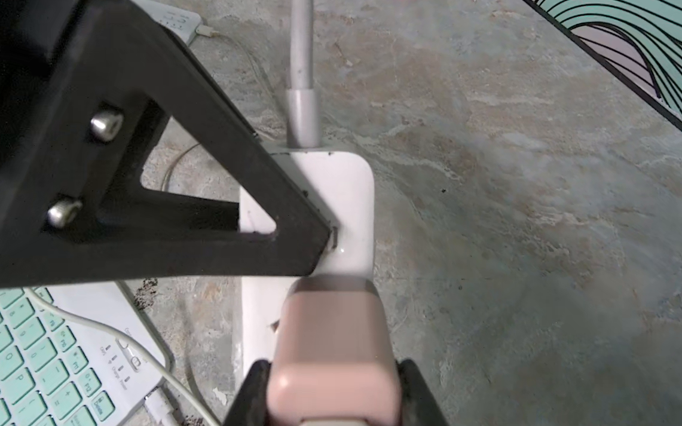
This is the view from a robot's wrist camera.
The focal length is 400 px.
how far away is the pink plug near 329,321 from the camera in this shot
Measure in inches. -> around 4.0 in
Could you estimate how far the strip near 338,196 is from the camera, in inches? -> around 4.9 in
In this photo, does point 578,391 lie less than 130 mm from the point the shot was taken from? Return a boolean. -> false
